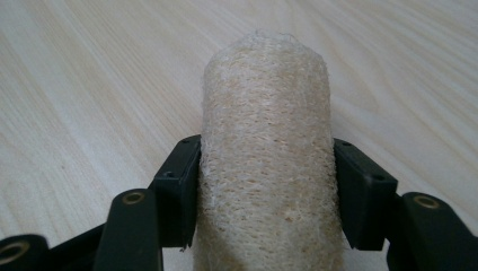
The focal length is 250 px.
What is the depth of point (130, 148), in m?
0.120
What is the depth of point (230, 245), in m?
0.059
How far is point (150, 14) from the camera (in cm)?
14.9
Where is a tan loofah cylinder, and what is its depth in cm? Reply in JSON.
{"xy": [270, 223], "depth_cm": 5.7}
